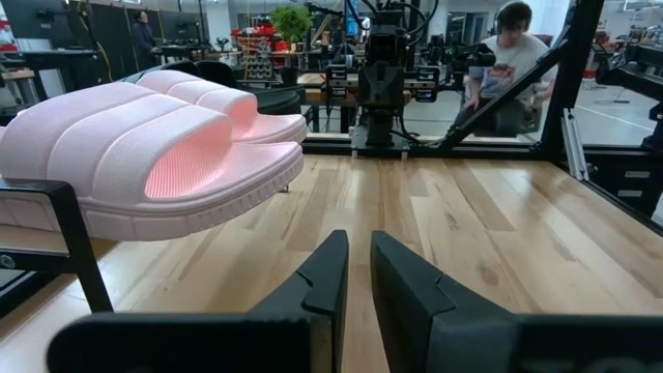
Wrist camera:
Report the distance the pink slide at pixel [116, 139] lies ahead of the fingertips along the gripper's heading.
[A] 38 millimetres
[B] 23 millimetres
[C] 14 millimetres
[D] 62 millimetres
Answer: [D]
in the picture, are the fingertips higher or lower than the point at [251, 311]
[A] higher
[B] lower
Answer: [A]
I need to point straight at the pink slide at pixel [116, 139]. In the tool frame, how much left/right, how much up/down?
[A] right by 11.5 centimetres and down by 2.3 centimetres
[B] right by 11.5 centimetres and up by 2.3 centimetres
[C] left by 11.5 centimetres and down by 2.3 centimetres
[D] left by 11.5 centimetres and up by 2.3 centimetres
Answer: [D]
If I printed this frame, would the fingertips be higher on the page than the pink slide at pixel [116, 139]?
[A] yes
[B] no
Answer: [B]
